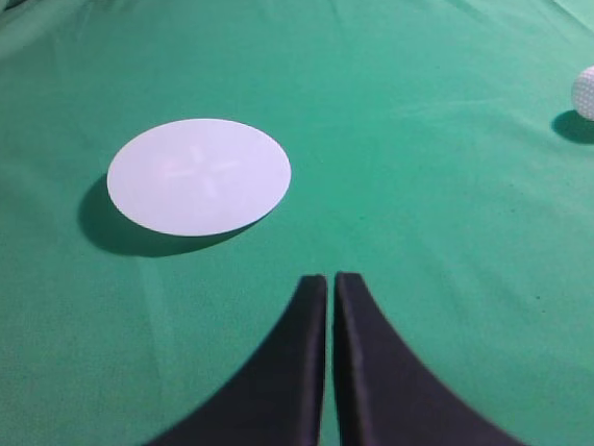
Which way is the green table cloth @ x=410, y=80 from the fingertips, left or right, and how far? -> right by 7 cm
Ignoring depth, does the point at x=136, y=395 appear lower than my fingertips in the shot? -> yes
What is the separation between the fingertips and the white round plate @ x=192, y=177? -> 24 cm
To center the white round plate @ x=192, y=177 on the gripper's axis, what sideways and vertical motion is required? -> left by 9 cm / down by 5 cm
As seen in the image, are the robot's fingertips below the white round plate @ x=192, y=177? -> yes
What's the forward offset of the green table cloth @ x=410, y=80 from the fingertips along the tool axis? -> 34 cm
